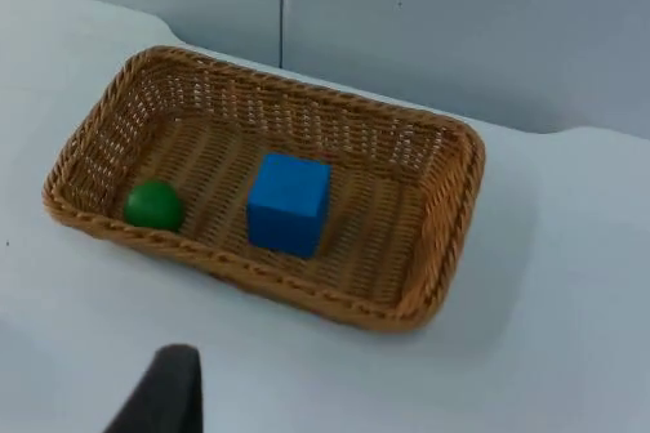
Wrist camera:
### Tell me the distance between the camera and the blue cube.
21.2 in

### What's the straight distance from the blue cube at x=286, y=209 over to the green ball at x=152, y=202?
3.9 in

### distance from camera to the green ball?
22.3 in

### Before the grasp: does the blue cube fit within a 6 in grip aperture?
yes

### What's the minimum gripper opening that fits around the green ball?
1.6 in

